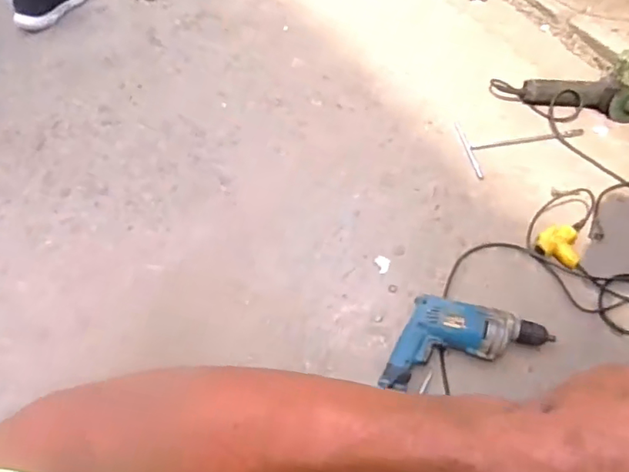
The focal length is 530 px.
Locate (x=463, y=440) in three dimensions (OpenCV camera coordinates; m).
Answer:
(0.073, 0.100, 0.251)

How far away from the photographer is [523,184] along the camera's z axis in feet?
3.674

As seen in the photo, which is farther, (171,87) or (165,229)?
(171,87)

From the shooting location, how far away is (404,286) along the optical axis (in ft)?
3.240

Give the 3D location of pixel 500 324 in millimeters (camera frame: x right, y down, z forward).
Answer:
(315, 150, 861)

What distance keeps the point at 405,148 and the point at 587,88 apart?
481 millimetres

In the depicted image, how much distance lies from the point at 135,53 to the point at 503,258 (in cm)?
110.4

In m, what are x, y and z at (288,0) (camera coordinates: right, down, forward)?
(-0.070, -0.703, 1.613)

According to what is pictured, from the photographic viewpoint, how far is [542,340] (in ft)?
2.903

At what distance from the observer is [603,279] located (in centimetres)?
97.1

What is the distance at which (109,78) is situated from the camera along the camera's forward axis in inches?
56.88

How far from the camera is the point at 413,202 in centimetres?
111.4

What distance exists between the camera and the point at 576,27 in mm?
1489

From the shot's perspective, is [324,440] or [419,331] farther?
[419,331]

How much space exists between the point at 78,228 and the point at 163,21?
0.735m

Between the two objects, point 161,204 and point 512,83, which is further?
point 512,83

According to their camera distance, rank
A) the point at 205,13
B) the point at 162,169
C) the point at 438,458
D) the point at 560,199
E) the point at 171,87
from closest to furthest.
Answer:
the point at 438,458 → the point at 560,199 → the point at 162,169 → the point at 171,87 → the point at 205,13

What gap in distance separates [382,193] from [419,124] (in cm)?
25.1

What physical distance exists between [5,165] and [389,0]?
1.109 m

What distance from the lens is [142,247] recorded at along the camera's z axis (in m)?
1.096

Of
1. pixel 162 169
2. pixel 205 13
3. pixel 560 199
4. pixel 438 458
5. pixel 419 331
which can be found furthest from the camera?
pixel 205 13

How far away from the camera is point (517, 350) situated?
2.928 feet

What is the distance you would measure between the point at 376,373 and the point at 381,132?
1.935 ft
